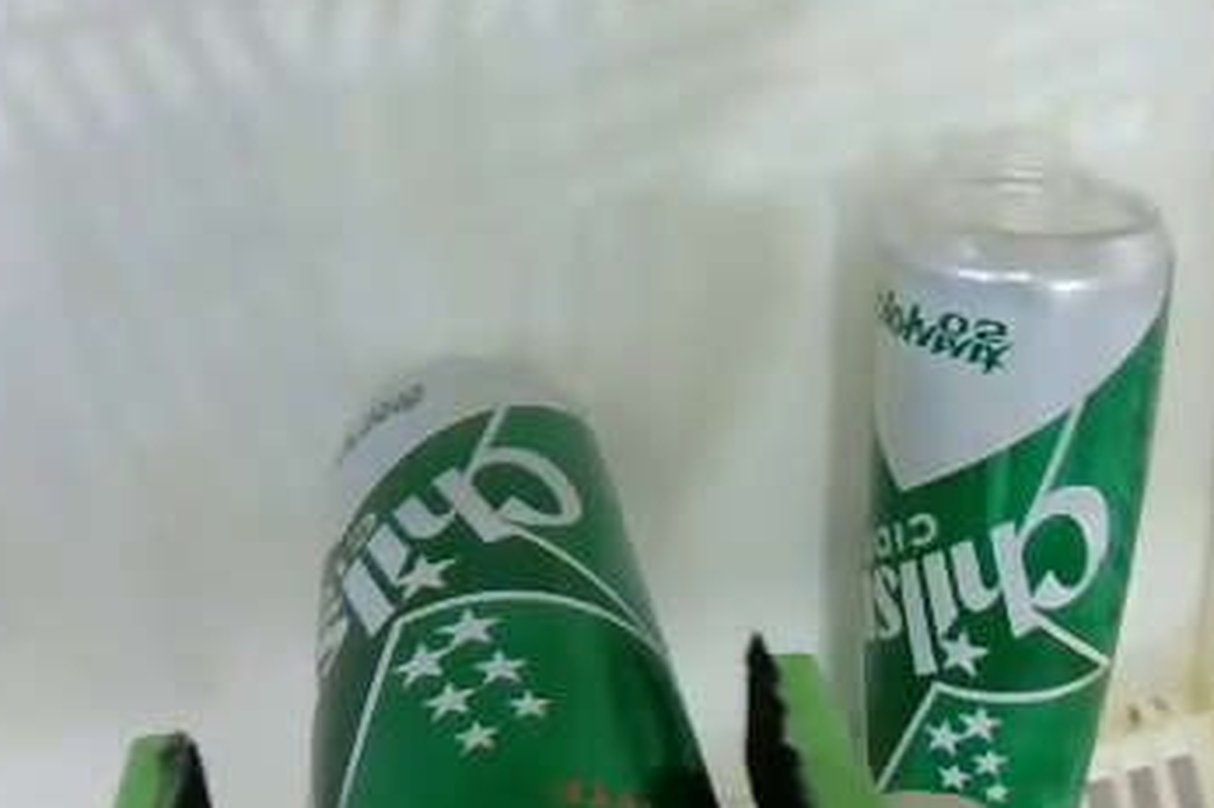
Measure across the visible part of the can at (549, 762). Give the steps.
True size ≈ 4.7 cm
Edges: (313, 762), (701, 762)
Size in pixels = 701 - 313 = 388 px
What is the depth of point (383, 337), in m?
0.232
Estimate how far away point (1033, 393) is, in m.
0.188
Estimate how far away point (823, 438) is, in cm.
24.1
